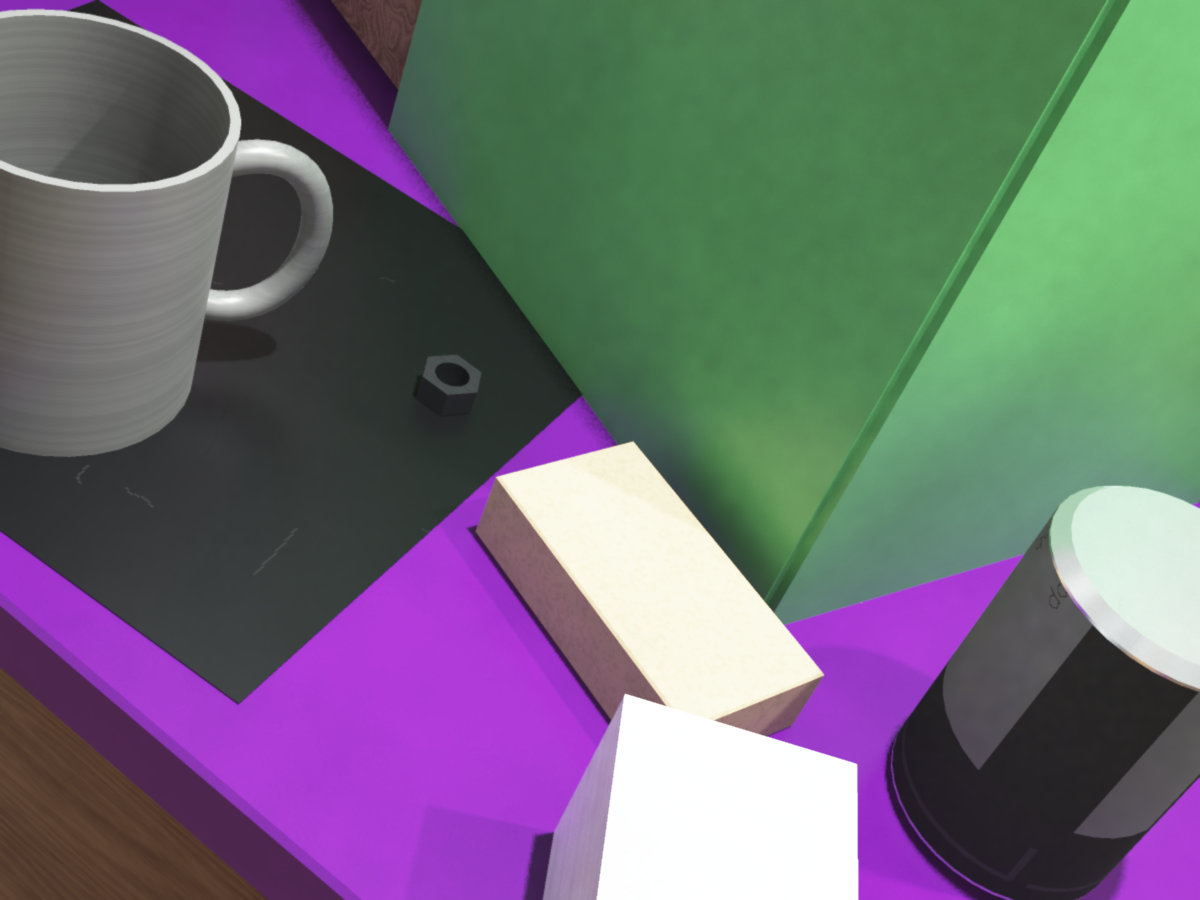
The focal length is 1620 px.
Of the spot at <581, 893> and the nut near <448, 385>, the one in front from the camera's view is the spot at <581, 893>.
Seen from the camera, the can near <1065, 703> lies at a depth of 42.7 centimetres.
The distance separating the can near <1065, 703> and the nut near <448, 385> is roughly 23.1 centimetres.
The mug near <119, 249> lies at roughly 44.0 centimetres from the camera.
